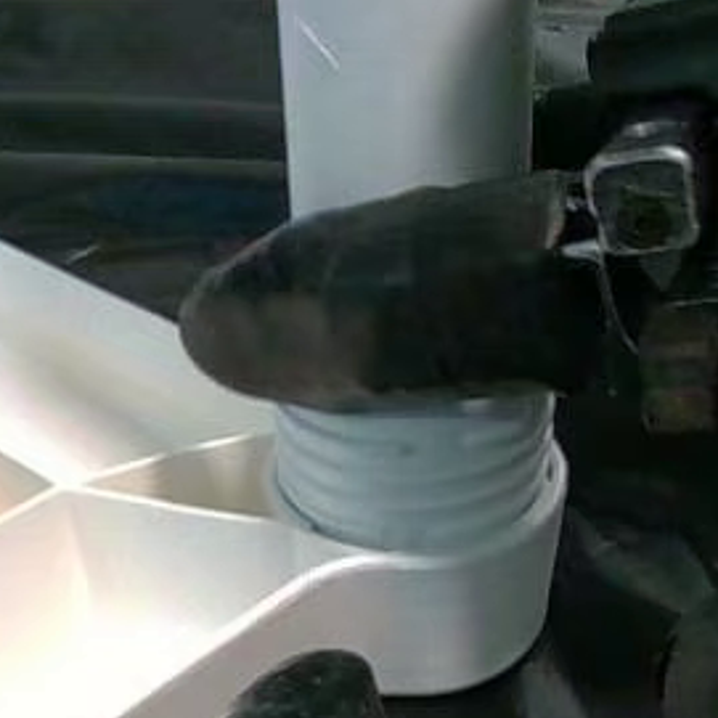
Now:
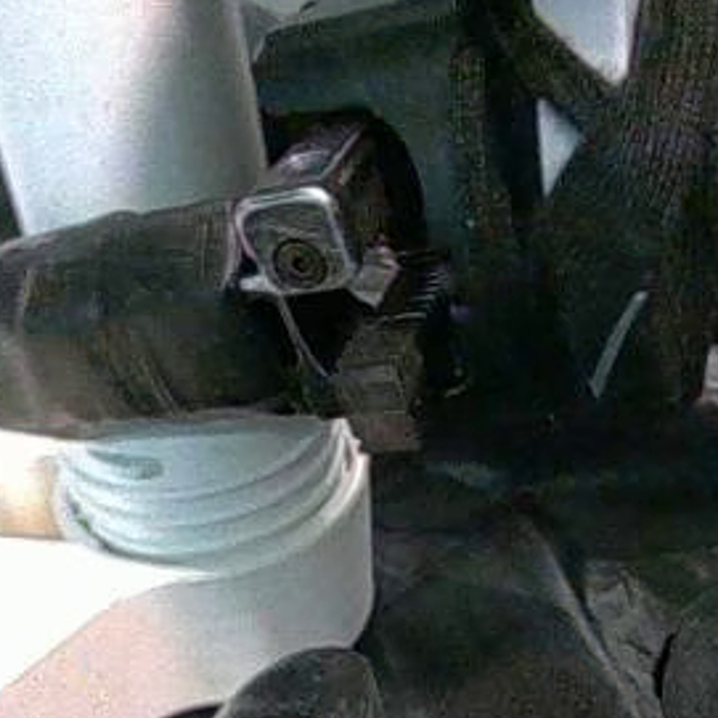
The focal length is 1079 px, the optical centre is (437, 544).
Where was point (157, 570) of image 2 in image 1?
[367, 554]
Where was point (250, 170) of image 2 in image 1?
[520, 163]
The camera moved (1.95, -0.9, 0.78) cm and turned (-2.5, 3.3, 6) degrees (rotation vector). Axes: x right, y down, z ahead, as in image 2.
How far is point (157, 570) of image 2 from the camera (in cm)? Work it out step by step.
In image 1: (367, 554)
Lens distortion: small
Without the rotation = (367, 554) rotated by (2.5, -3.3, -6) degrees = (303, 517)
Shift in x = 303 - 157 = 146 px
Pixels from centre = 303 - 437 = -134 px
Depth = (focal length * move right - pixels from centre * move ahead) / shift = (1079 * 1.95 - (-134) * 0.78) / 146 = (2104.05 - (-104.52)) / 146 = 2208.57 / 146 = 15.1 cm
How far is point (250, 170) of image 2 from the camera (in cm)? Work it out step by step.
In image 1: (520, 163)
Lens distortion: small
Without the rotation = (520, 163) rotated by (2.5, -3.3, -6) degrees = (415, 107)
Shift in x = 415 - 250 = 165 px
Pixels from centre = 415 - 437 = -22 px
Depth = (focal length * move right - pixels from centre * move ahead) / shift = (1079 * 1.95 - (-22) * 0.78) / 165 = (2104.05 - (-17.16)) / 165 = 2121.21 / 165 = 12.9 cm
